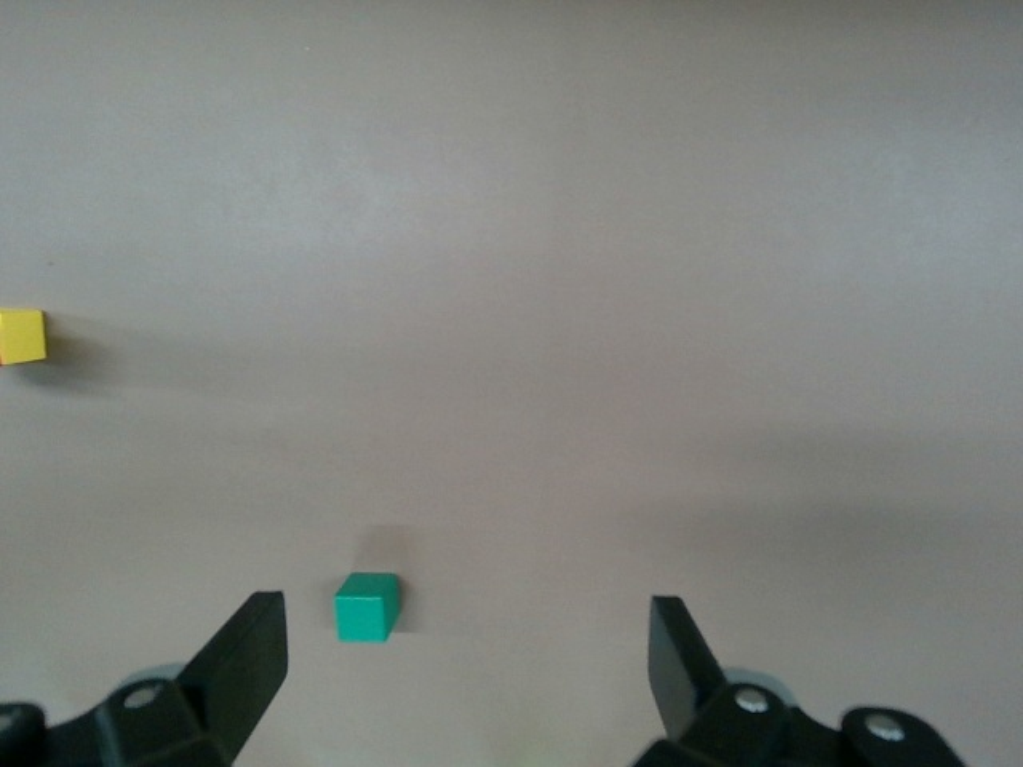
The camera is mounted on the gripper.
### If the image is given a quarter turn clockwise, would the yellow cube at pixel (23, 334) end up below or above the blue block at pixel (368, 600)?
above

### If I nudge the blue block at pixel (368, 600) closer to the yellow cube at pixel (23, 334), which way does it travel in the photo, right or left?
left

